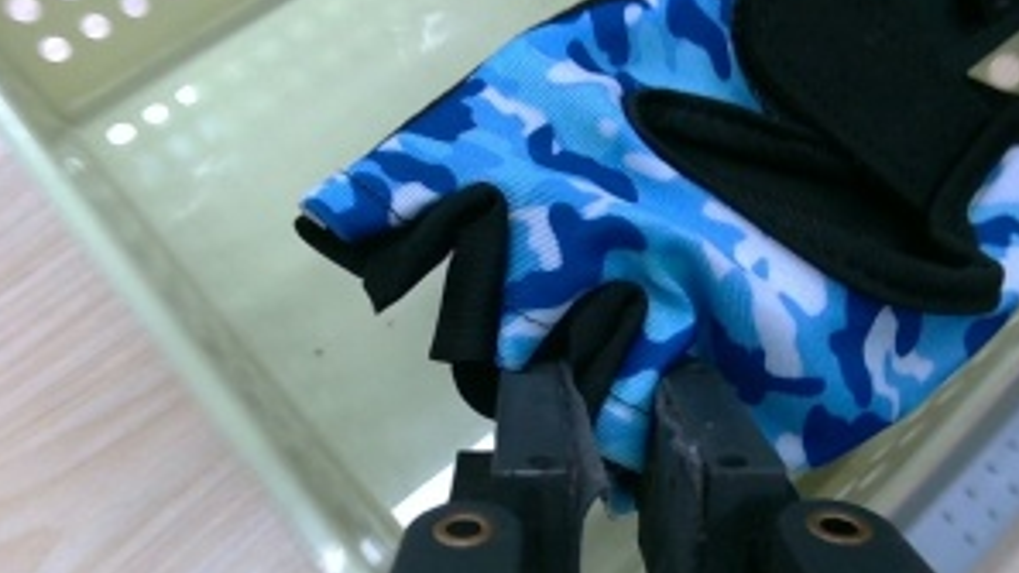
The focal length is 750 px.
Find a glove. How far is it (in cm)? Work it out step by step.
Location: (715, 180)
Endpoints: (541, 25), (917, 401)
Size in the image = √((917 - 541)² + (401 - 25)²) = 532 px
Actual size ≈ 6.9 cm
Depth = focal length × actual size / size in the image = 750 × 6.9 / 532 = 9.7 cm
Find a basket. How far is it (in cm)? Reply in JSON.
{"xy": [190, 73], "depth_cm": 26.3}
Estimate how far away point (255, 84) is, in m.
0.261
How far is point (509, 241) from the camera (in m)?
0.095
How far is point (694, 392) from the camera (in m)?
0.091
